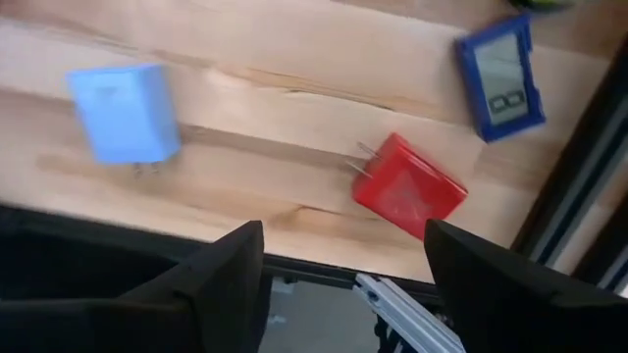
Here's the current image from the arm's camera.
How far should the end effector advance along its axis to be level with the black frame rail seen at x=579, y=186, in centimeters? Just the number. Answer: 8.9
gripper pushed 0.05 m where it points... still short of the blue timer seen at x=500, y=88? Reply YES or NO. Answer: YES.
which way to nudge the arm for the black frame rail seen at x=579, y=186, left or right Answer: right
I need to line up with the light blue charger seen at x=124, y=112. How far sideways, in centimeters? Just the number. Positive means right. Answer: -12.4
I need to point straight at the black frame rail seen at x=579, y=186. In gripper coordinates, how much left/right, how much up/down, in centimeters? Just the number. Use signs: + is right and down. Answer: [15.3, 2.0]
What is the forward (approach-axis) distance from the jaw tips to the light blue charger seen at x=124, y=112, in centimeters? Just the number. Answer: 8.6
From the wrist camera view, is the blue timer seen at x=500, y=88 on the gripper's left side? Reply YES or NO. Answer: NO.
